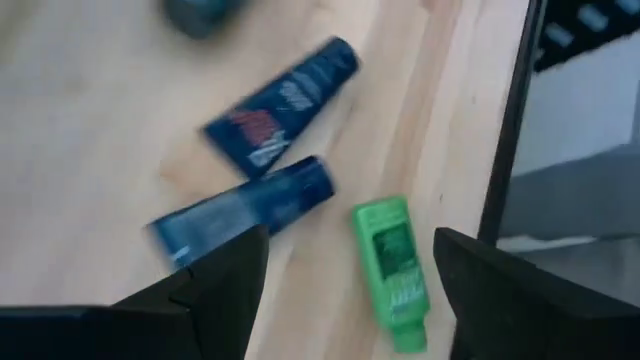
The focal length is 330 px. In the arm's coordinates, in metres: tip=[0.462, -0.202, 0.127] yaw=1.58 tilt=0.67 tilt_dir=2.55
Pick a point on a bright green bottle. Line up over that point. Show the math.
Bright green bottle: at (392, 266)
Going straight down, the gripper lands at: (274, 241)
Error right in the image ≈ 0.068 m
Error up in the image ≈ -0.016 m
Image right, in the arm's axes = (cos(yaw), sin(yaw)) = (cos(1.58), sin(1.58)) = (-0.009, 1.000)
Image up, in the arm's axes = (-sin(yaw), cos(yaw)) = (-1.000, -0.009)
Move = error right × image right + error up × image up = 0.068 × (-0.009, 1.000) + (-0.016) × (-1.000, -0.009) = (0.015, 0.068) m
Goal = tip + move = (0.462, -0.202) + (0.015, 0.068) = (0.477, -0.134) m
Length of the move = √(0.015² + 0.068²) = 0.070 m
Lined up before moving (within 0.02 m)? 0.070 ≥ 0.02, so no
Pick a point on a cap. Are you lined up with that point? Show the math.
Cap: at (410, 334)
Going straight down, the gripper lands at: (274, 241)
Error right in the image ≈ 0.082 m
Error up in the image ≈ -0.057 m
Image right, in the arm's axes = (cos(yaw), sin(yaw)) = (cos(1.58), sin(1.58)) = (-0.009, 1.000)
Image up, in the arm's axes = (-sin(yaw), cos(yaw)) = (-1.000, -0.009)
Move = error right × image right + error up × image up = 0.082 × (-0.009, 1.000) + (-0.057) × (-1.000, -0.009) = (0.056, 0.083) m
Goal = tip + move = (0.462, -0.202) + (0.056, 0.083) = (0.518, -0.119) m
Length of the move = √(0.056² + 0.083²) = 0.100 m
Lined up (within 0.02 m)? 0.100 ≥ 0.02, so no
